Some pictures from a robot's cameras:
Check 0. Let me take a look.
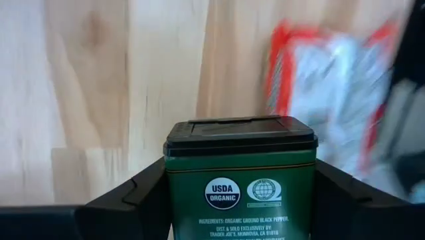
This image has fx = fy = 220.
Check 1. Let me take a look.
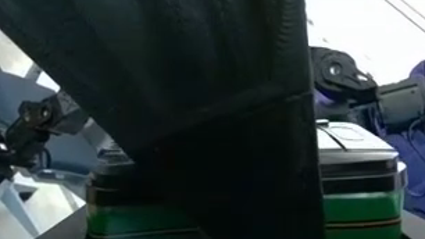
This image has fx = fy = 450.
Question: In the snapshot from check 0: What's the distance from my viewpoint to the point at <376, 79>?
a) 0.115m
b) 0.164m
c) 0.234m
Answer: b) 0.164m

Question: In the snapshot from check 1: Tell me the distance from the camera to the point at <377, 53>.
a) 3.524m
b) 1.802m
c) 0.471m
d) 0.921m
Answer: a) 3.524m

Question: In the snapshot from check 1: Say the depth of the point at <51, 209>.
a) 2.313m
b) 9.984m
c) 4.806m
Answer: a) 2.313m

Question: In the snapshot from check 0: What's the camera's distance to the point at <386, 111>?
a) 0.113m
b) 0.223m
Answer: b) 0.223m

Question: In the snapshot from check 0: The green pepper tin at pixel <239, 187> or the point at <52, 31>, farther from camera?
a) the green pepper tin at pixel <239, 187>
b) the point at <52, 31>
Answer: b) the point at <52, 31>

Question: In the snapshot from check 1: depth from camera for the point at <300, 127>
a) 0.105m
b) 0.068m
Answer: b) 0.068m

